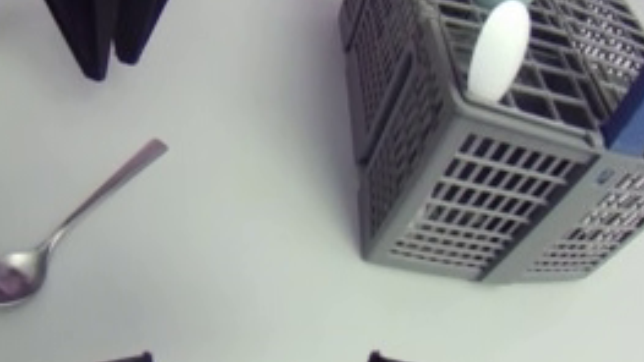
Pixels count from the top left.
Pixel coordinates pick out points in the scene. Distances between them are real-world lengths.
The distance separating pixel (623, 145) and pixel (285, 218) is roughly 16.9cm.
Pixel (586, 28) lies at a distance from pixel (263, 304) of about 21.1cm.
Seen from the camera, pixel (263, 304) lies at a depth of 25.5cm.
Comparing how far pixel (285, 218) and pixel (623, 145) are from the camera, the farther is pixel (285, 218).
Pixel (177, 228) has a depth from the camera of 26.9cm.
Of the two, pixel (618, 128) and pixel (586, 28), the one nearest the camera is pixel (618, 128).
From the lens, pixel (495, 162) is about 21.3cm away.
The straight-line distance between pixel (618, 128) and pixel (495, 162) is 5.2cm.
